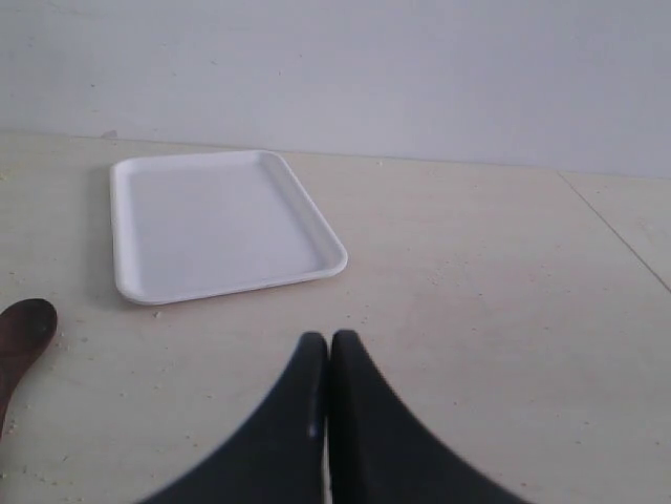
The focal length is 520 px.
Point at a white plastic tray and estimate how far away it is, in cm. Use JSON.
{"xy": [222, 223], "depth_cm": 51.7}
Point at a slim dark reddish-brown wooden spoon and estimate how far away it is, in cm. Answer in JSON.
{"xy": [28, 320], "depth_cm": 35.8}
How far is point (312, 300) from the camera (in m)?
0.430
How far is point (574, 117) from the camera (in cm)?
66.7
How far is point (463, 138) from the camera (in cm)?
68.0
